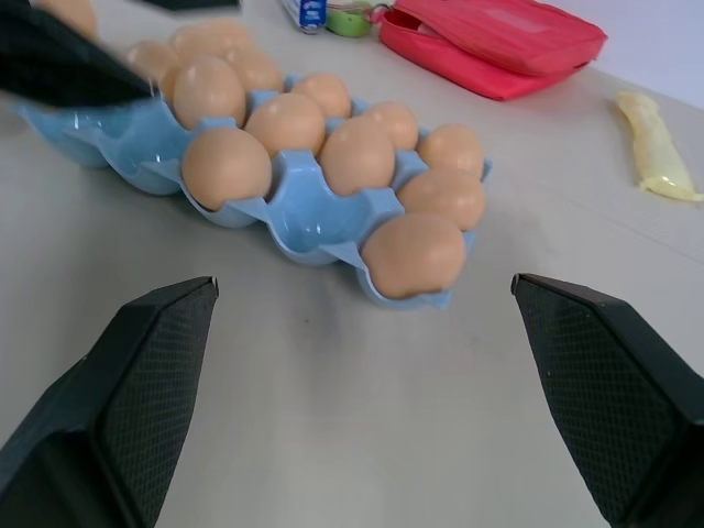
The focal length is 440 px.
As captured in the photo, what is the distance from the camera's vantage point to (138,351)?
6.5cm

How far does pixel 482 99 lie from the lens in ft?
1.34

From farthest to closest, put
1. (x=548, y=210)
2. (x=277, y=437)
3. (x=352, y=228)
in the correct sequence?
(x=548, y=210) > (x=352, y=228) > (x=277, y=437)

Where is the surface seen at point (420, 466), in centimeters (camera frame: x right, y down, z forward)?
(2.6, 7.1, 15.0)

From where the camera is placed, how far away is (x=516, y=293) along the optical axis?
10.5 cm

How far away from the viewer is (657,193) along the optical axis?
1.079 feet

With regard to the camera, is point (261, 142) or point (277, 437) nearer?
point (277, 437)

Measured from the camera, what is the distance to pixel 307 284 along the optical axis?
0.675 feet

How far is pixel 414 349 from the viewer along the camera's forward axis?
18.8cm

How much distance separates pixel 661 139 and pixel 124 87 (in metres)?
0.41

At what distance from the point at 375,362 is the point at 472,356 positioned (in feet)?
0.14

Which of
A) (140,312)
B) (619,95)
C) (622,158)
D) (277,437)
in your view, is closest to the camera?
(140,312)

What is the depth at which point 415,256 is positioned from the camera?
16.9 centimetres

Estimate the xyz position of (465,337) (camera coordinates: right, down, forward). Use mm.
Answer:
(54, 34, 196)

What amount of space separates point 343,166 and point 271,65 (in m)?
0.10

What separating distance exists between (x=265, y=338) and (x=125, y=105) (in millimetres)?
102

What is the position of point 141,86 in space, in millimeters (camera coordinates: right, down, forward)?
(-70, -61, 150)

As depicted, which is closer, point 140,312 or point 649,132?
point 140,312

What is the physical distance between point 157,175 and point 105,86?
0.06 meters

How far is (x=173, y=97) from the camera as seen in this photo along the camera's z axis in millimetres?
216

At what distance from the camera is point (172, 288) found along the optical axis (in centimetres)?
8.8

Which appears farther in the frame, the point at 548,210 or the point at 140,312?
the point at 548,210
